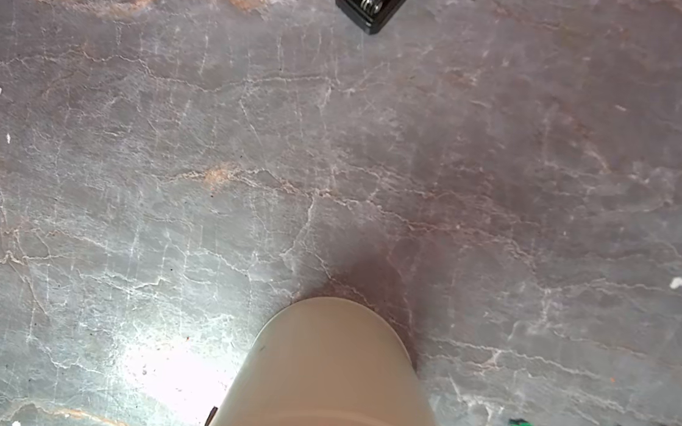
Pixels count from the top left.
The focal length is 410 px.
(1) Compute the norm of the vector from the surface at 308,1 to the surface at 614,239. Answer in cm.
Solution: 22
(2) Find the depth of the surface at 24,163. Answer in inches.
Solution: 10
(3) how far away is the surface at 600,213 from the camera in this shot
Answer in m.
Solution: 0.26
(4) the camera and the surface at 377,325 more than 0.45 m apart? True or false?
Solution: False.
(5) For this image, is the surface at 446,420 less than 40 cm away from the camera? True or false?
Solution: True.
